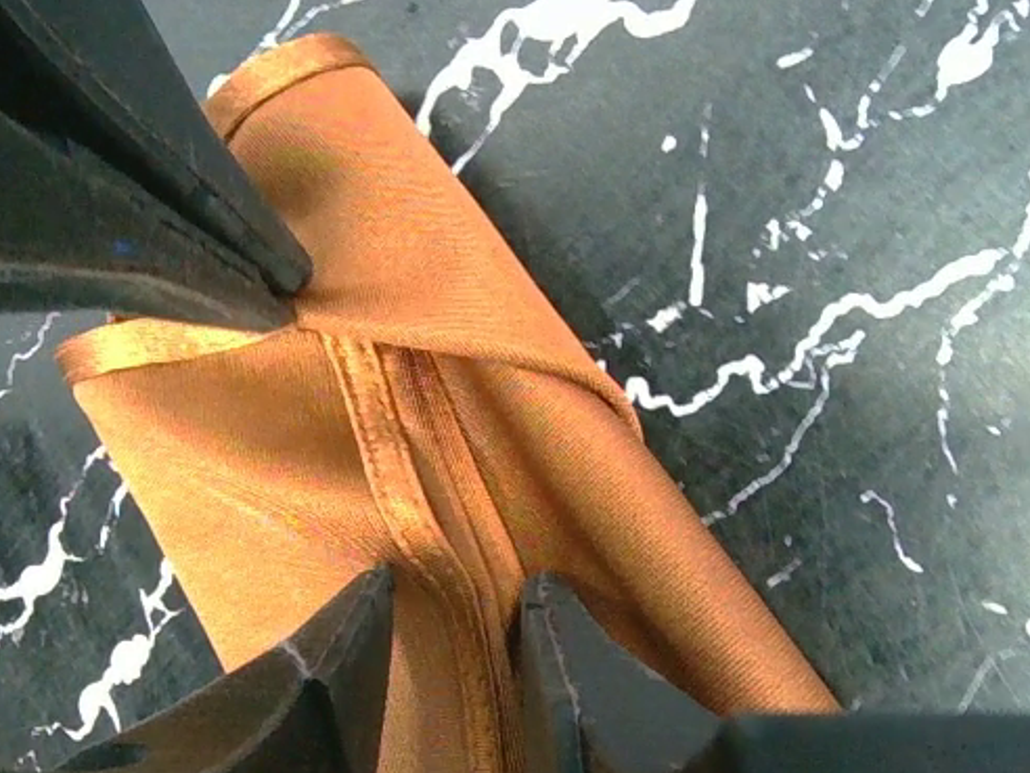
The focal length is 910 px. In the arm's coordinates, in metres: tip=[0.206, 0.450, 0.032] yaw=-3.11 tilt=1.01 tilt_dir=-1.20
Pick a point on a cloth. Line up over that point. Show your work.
Cloth: at (402, 432)
Spot straight below the gripper: (452, 590)
Offset right in the image: about -0.005 m
Offset up in the image: about 0.025 m
Image right, in the arm's axes = (cos(yaw), sin(yaw)) = (cos(-3.11), sin(-3.11)) = (-1.000, -0.032)
Image up, in the arm's axes = (-sin(yaw), cos(yaw)) = (0.032, -1.000)
Move = offset right * image right + offset up * image up = -0.005 * (-1.000, -0.032) + 0.025 * (0.032, -1.000) = (0.006, -0.025) m
New position = tip + move = (0.206, 0.450) + (0.006, -0.025) = (0.212, 0.425) m
Length of the move = sqrt(0.006^2 + (-0.025)^2) = 0.026 m
Already lined up (within 0.02 m)? 0.026 >= 0.02, so no
